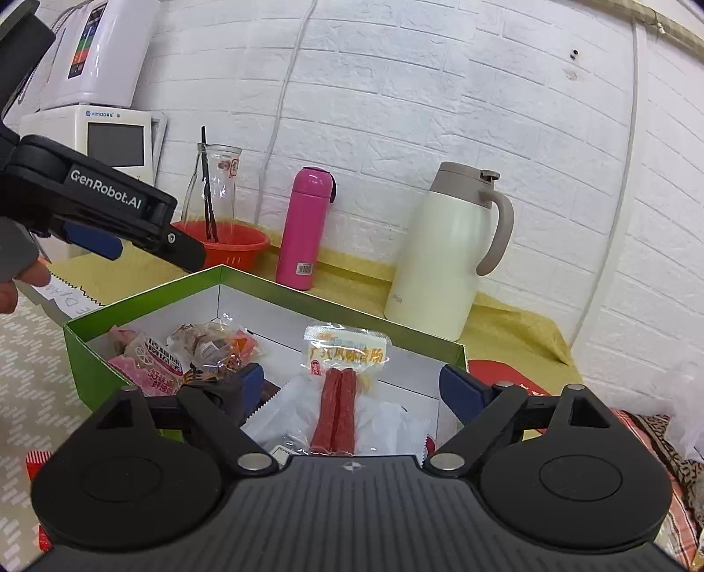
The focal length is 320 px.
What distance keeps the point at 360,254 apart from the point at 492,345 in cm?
27.7

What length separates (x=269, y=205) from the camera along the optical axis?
1.964ft

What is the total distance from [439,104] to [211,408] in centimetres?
56.5

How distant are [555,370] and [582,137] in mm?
412

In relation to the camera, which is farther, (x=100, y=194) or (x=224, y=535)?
(x=100, y=194)

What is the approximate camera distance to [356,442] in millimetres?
159

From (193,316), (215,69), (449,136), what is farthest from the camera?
(215,69)

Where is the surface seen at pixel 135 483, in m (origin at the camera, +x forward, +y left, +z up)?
(0.041, 0.039, -0.035)

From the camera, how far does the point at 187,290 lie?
30.4 cm

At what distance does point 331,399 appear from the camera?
18.3 centimetres

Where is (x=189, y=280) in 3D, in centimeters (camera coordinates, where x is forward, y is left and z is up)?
(30.4, 16.5, 0.6)

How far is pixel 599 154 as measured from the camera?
0.438m

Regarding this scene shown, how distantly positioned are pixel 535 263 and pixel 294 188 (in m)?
0.431

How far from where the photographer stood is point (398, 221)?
55.6cm

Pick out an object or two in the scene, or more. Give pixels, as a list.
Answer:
- chevron-patterned cloth (27, 352)

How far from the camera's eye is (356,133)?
1.745 feet

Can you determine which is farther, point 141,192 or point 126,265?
point 126,265

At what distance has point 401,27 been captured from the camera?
45.8 cm
